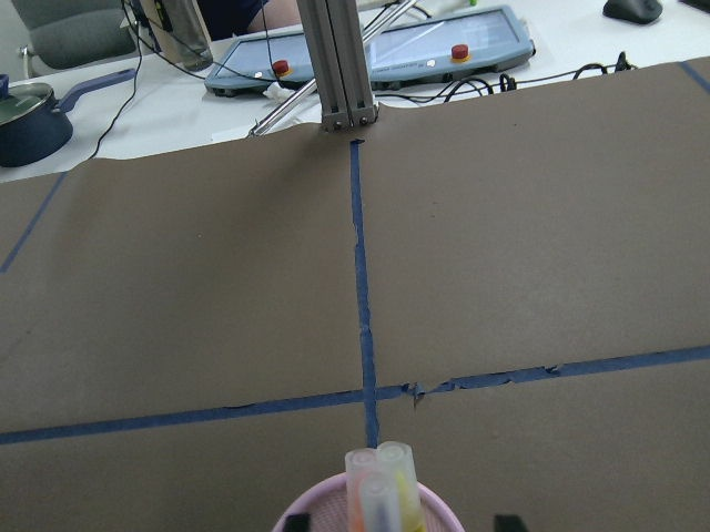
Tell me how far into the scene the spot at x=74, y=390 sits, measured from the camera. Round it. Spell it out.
forty-three centimetres

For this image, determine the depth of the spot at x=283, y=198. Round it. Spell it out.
fifty-six centimetres

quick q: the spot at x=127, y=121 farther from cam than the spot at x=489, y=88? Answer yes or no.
yes

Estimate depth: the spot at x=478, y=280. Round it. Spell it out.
forty-three centimetres

